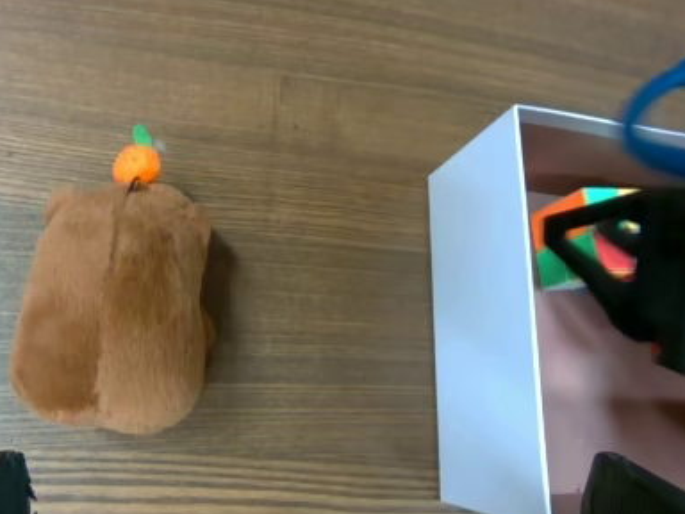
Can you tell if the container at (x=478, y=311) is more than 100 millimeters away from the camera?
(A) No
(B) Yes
(B) Yes
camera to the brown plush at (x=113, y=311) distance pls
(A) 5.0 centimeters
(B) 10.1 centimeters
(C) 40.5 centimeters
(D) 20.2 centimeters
(D) 20.2 centimeters
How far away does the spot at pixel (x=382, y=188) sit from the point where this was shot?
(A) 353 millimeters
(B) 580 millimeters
(A) 353 millimeters
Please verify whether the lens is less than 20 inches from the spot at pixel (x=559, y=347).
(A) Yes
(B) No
(A) Yes
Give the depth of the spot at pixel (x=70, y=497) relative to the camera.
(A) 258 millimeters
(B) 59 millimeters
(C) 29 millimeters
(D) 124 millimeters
(A) 258 millimeters
